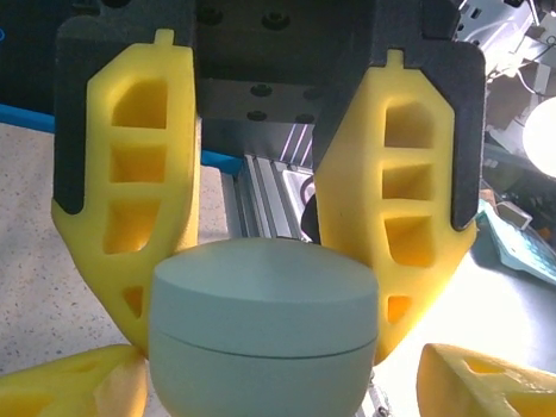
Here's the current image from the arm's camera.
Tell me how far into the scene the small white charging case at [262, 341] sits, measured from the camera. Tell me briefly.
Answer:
Measured from the camera, the small white charging case at [262, 341] is 0.068 m away.
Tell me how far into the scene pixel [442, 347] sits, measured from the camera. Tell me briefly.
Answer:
Measured from the camera, pixel [442, 347] is 0.086 m away.
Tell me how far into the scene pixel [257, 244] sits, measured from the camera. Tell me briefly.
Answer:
Measured from the camera, pixel [257, 244] is 0.096 m away.
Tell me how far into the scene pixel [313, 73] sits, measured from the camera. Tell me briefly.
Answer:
Measured from the camera, pixel [313, 73] is 0.130 m away.
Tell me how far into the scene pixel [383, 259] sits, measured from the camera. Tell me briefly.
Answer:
Measured from the camera, pixel [383, 259] is 0.096 m away.
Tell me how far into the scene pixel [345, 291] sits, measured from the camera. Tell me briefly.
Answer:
Measured from the camera, pixel [345, 291] is 0.077 m away.
